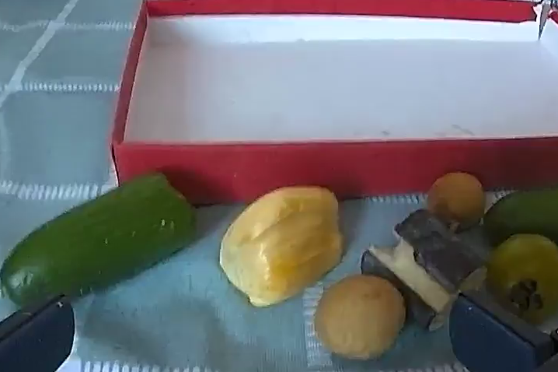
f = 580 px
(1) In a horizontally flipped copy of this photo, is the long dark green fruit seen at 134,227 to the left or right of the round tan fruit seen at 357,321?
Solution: right
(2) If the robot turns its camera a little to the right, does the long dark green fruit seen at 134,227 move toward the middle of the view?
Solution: no
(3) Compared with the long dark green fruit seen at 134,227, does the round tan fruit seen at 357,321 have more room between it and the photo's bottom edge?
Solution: no
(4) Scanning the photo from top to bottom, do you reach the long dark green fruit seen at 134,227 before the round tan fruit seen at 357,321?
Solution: yes
